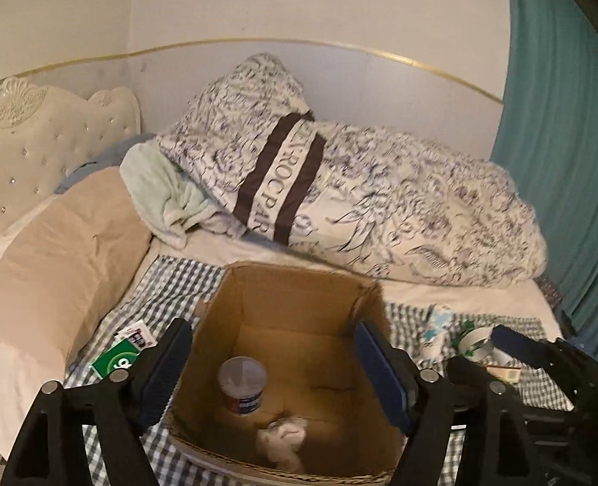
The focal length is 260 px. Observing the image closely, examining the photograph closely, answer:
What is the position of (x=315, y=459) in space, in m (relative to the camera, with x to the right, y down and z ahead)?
(0.032, 0.297, 0.275)

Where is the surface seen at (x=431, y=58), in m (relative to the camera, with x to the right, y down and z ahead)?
(0.631, -0.843, 0.879)

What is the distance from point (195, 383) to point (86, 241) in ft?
1.314

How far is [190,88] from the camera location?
114.6 centimetres

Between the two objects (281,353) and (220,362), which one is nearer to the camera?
(220,362)

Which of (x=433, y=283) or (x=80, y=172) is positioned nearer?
(x=433, y=283)

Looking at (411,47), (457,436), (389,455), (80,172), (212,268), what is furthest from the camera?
(411,47)

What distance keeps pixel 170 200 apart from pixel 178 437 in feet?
1.765

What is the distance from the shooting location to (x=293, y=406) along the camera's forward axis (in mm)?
344

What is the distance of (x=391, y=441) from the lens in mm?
209

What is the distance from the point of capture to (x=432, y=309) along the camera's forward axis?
52.9cm

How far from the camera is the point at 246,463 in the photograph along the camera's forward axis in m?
0.162

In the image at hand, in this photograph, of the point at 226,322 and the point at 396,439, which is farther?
the point at 226,322

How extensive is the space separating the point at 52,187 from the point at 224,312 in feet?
3.531

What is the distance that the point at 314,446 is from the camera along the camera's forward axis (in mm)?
292

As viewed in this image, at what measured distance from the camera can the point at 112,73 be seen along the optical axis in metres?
0.983

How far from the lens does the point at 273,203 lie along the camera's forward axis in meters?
0.538

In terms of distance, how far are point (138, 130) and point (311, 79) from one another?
103.4cm

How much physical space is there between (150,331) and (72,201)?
403 mm

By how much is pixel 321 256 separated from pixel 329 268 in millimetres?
57

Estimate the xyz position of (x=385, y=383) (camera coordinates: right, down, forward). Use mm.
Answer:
(31, 47, 78)

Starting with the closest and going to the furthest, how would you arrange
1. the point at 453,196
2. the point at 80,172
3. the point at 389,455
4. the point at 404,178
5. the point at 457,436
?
the point at 389,455, the point at 457,436, the point at 404,178, the point at 453,196, the point at 80,172

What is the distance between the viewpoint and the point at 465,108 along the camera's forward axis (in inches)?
38.02
